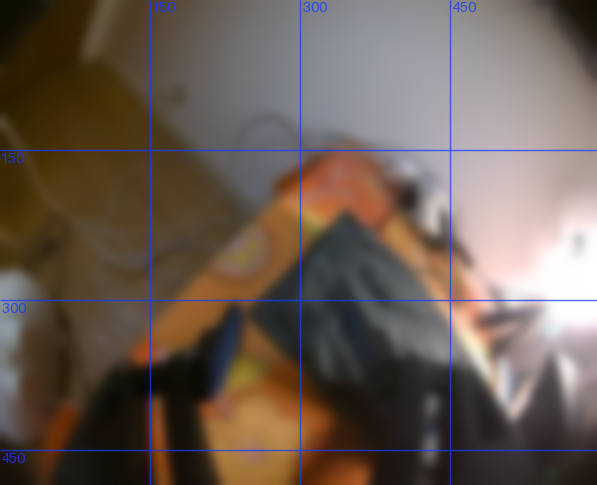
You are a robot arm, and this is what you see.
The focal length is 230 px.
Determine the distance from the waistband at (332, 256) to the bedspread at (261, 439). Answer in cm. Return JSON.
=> {"answer_cm": 12.4}
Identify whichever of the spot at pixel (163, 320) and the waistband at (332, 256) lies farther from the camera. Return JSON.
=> {"answer": "waistband at (332, 256)"}
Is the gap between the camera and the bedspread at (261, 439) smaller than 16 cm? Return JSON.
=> {"answer": true}
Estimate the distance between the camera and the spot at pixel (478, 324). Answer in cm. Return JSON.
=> {"answer_cm": 36.0}
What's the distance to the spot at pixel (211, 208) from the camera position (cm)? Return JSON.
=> {"answer_cm": 55.1}
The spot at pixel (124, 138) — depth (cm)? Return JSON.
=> {"answer_cm": 46.0}
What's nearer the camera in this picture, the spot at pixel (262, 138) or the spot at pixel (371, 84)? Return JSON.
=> {"answer": "spot at pixel (371, 84)"}
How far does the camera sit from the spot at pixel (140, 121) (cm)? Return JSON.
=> {"answer_cm": 50.8}
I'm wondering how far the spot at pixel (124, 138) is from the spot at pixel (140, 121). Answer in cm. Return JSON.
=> {"answer_cm": 9.4}
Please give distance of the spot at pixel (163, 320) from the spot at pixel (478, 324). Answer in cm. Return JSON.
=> {"answer_cm": 55.5}
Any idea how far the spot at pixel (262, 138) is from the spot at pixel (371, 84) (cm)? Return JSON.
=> {"answer_cm": 26.8}
